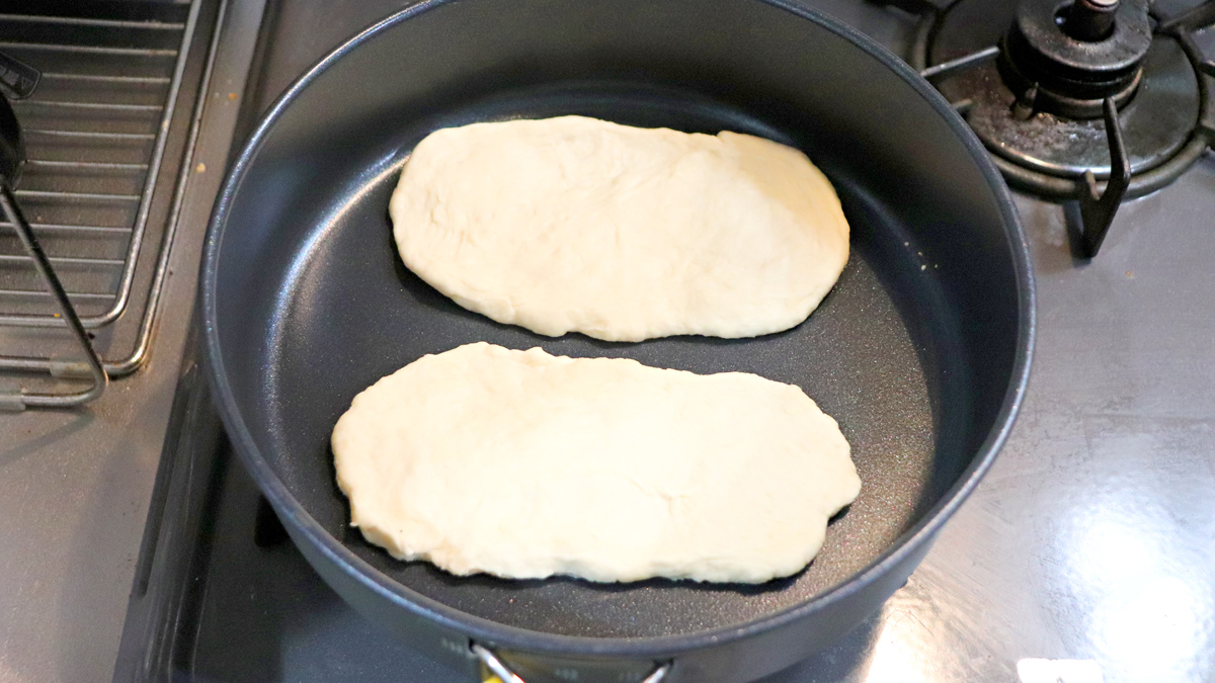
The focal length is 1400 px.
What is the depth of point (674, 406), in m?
0.439
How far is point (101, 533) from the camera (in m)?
0.439
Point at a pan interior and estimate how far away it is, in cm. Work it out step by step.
Pixel: (825, 356)
Endpoints: (272, 326), (959, 417)
Apparent span = √((959 - 272)² + (417 - 326)²) = 693 px
True span ≈ 22.8 cm
Distance = focal length · true span / apparent span = 1400 · 22.8 / 693 = 46.1 cm
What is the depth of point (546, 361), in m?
0.450
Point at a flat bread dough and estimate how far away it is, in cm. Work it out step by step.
Pixel: (591, 466)
Endpoints: (333, 452), (858, 485)
Apparent span = √((858 - 333)² + (485 - 452)²) = 526 px
True span ≈ 16.0 cm
Distance = focal length · true span / apparent span = 1400 · 16.0 / 526 = 42.6 cm
